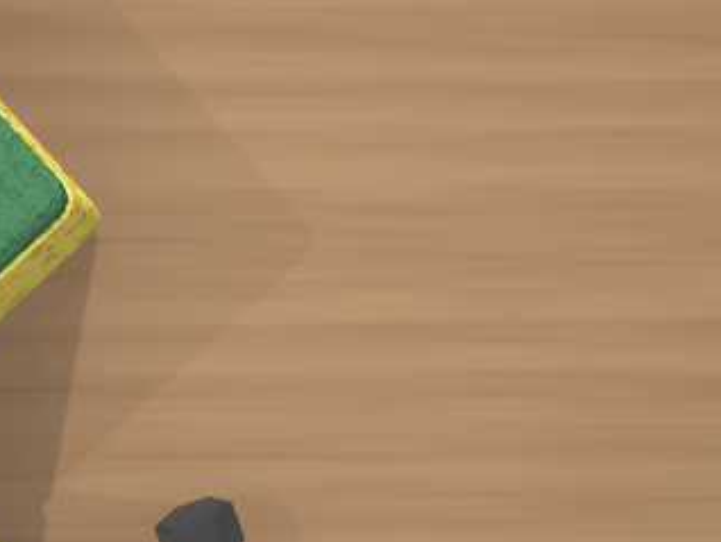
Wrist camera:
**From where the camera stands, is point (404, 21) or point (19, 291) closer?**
Point (19, 291).

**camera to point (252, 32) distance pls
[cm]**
11.9 cm.

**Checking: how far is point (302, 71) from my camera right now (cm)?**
12.1 cm.

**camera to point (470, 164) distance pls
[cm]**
12.8 cm.

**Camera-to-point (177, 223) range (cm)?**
11.6 cm.

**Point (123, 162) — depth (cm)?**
11.4 cm.

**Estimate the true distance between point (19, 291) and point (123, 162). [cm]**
2.9 cm.

